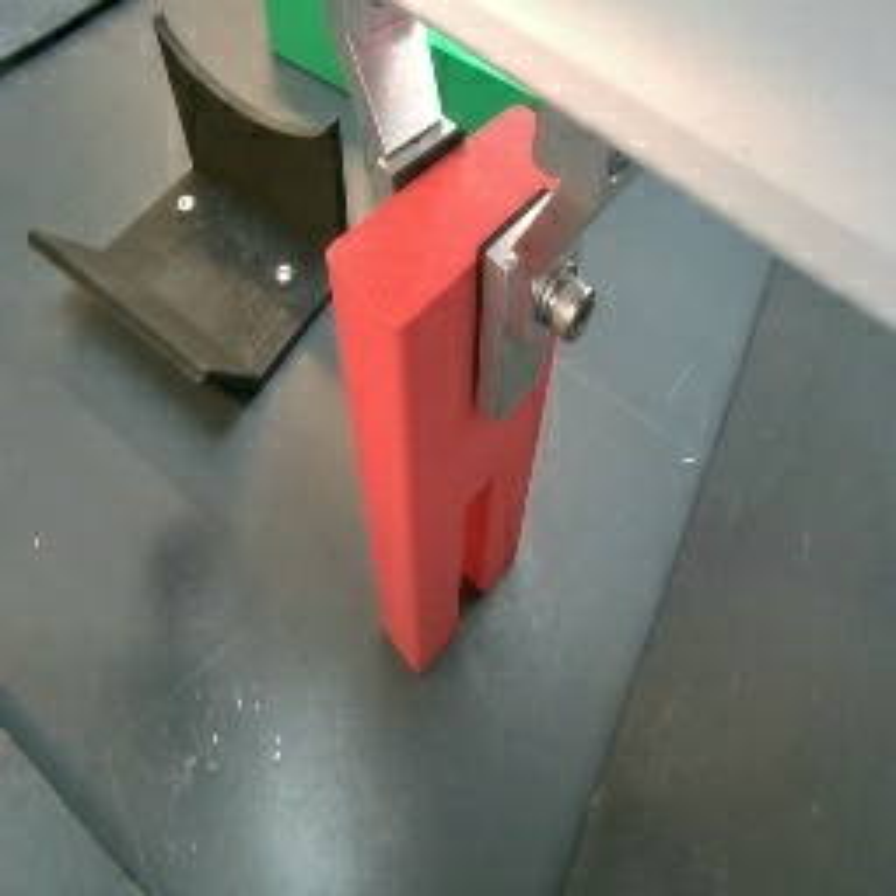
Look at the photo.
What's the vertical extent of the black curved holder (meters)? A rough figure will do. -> The black curved holder rises 0.06 m from the table.
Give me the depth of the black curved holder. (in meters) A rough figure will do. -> The black curved holder appears at a camera distance of 0.31 m.
